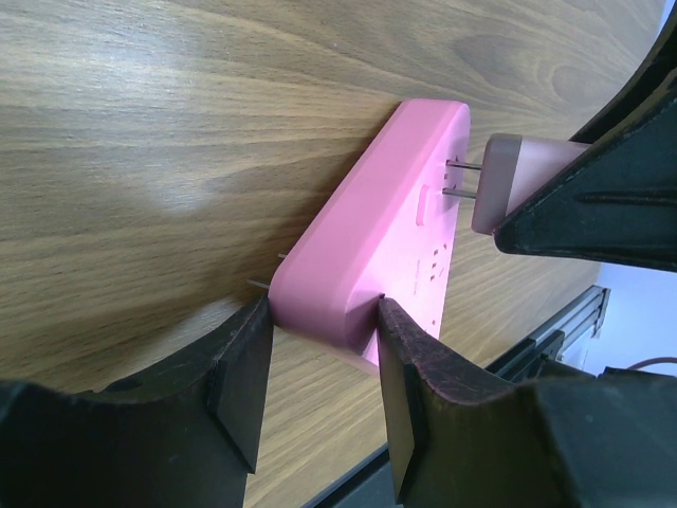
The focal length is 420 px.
> What depth would a depth sensor at the camera report for the point at (x=526, y=464) in metres?
0.039 m
> Which is at a greater distance from the camera, the point at (x=151, y=254) or the point at (x=491, y=196)?
the point at (x=491, y=196)
> Tell me the distance between the point at (x=526, y=464) and the point at (x=572, y=184). Answer in metres.
0.137 m
> Depth-wise, the point at (x=44, y=37) or the point at (x=275, y=489): which comes first?
the point at (x=44, y=37)
